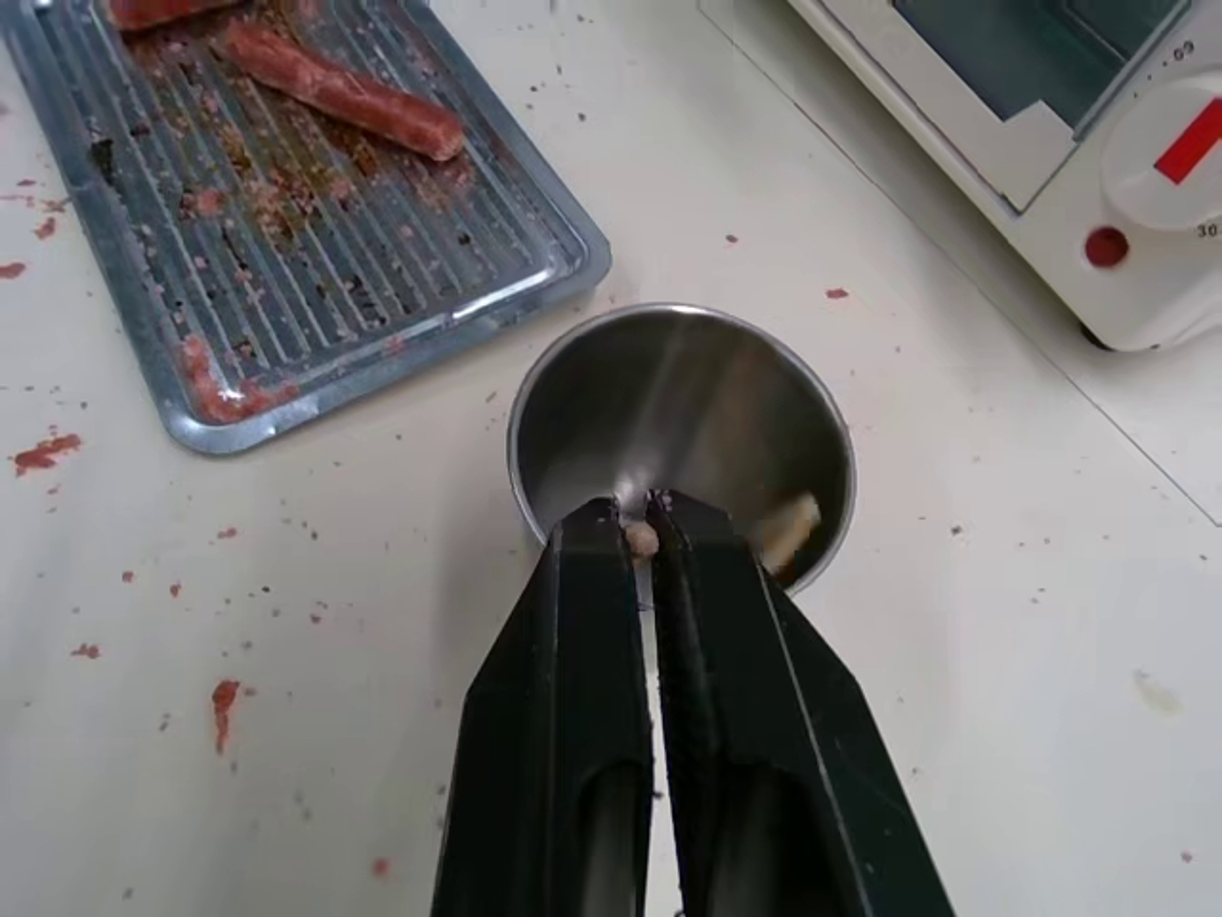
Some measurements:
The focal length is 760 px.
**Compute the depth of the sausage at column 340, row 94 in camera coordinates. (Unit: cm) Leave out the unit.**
26.5

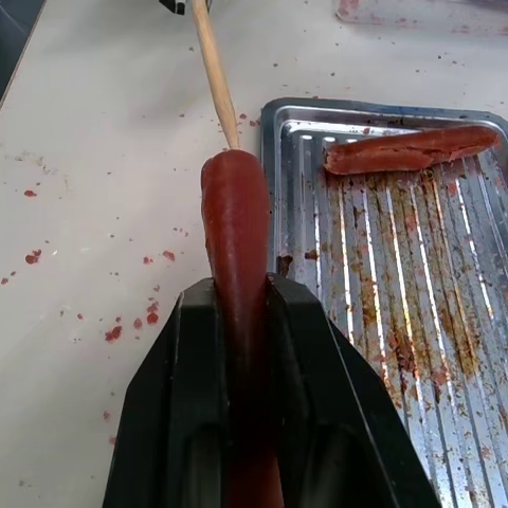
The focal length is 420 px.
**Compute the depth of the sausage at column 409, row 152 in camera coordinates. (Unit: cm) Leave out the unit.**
20.4

